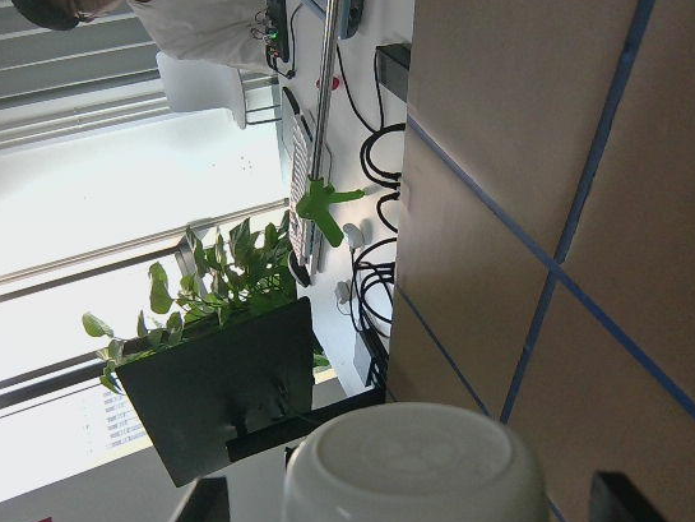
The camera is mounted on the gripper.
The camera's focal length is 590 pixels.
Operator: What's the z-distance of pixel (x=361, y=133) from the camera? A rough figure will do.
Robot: It's roughly 92cm from the lens.
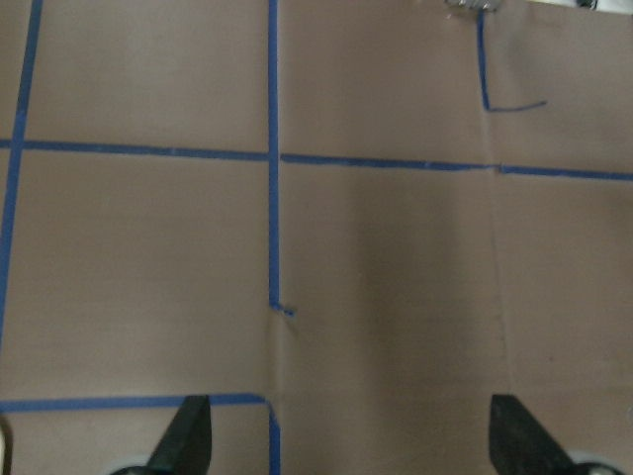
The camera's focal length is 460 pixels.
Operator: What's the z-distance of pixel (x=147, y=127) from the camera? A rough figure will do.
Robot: It's roughly 46cm from the lens.
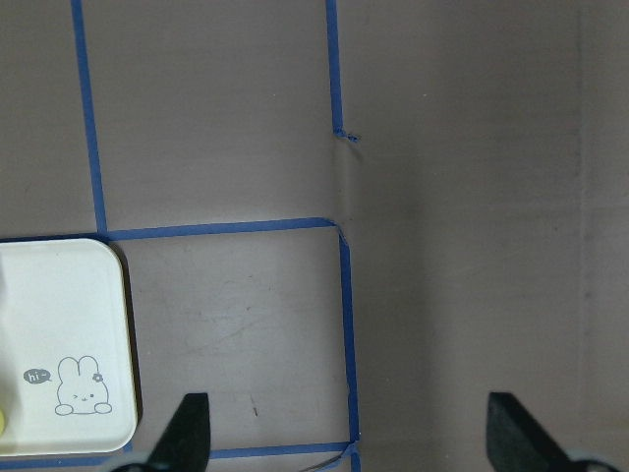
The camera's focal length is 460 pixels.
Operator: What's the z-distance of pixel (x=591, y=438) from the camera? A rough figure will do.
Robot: It's roughly 48cm from the lens.
